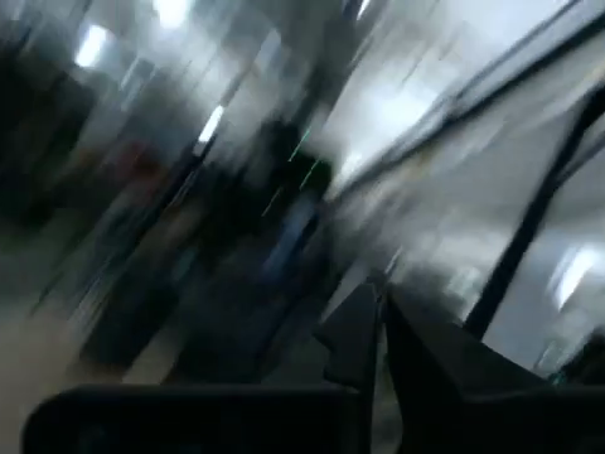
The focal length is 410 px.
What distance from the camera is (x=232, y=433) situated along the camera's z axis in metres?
0.036

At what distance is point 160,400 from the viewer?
0.035 metres

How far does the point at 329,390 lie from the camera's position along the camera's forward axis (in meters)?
0.035

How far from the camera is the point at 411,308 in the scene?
0.086m

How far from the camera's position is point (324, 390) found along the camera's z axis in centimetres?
3.5

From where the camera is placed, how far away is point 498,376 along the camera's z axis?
2.25 inches

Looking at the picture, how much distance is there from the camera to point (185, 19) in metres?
1.253
